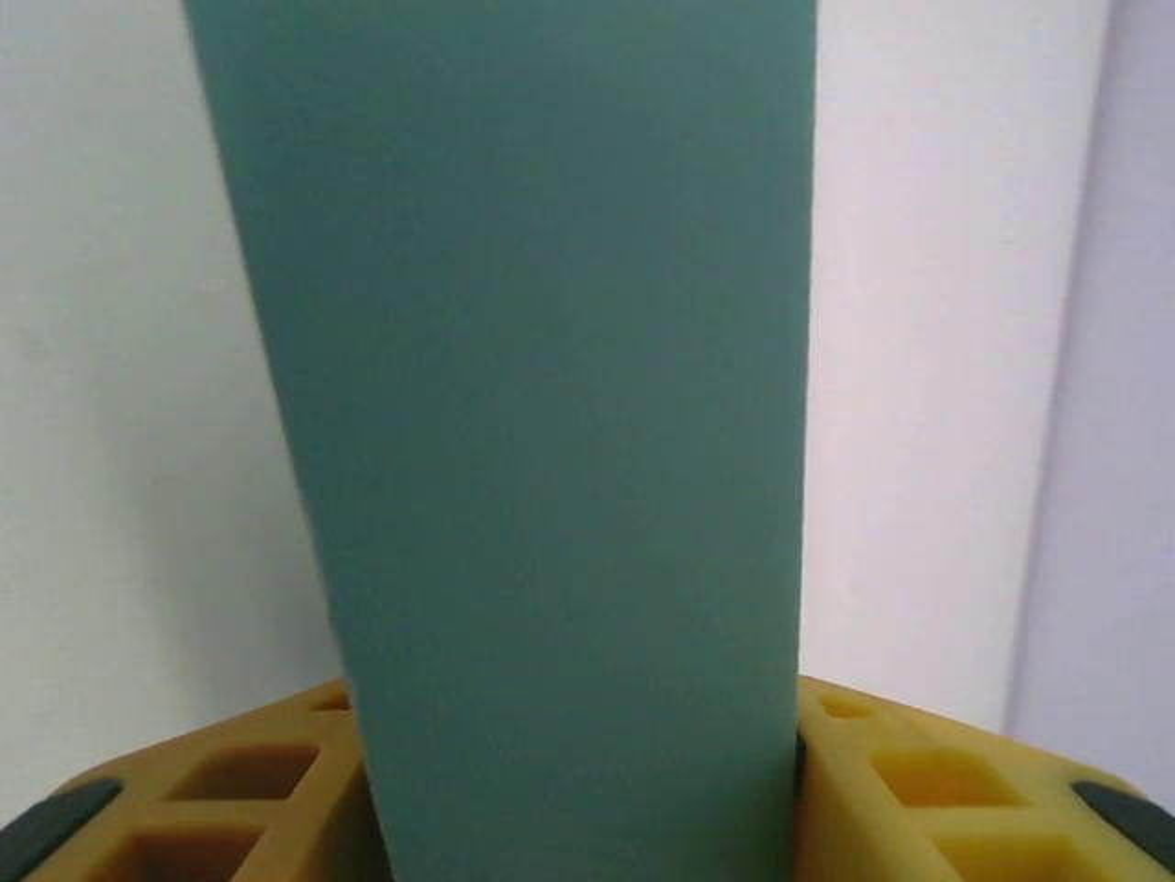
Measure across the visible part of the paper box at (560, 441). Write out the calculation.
Physical size: about 4.0 cm
Opposite edges: (289, 441), (803, 441)
Apparent size = 803 - 289 = 514 px
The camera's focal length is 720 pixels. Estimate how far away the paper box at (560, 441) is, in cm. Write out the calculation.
Depth = focal length * physical size / apparent size = 720 * 4.0 / 514 = 5.6 cm
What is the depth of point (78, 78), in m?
0.10
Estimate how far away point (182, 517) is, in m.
0.13
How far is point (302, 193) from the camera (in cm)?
4.7
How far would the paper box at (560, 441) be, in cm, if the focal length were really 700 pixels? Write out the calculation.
Depth = focal length * physical size / apparent size = 700 * 4.0 / 514 = 5.4 cm
